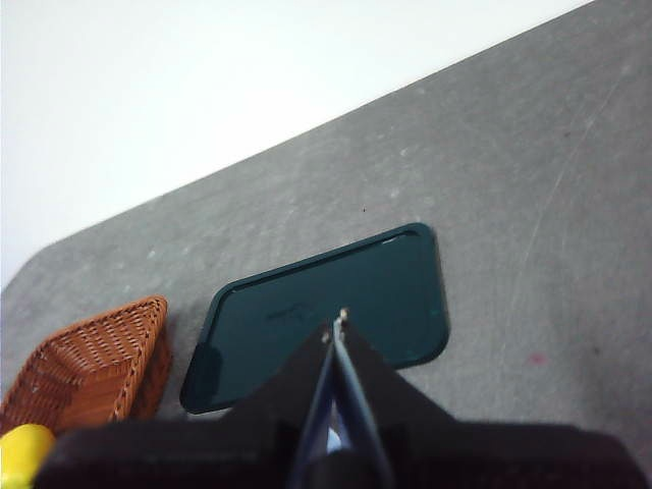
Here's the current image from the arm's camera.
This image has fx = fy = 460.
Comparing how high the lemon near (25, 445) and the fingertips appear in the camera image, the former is lower.
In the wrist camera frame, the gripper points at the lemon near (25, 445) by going down.
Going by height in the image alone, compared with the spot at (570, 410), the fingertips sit higher.
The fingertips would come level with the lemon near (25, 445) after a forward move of 21.8 centimetres.
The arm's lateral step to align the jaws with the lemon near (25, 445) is 28.0 centimetres to the left.
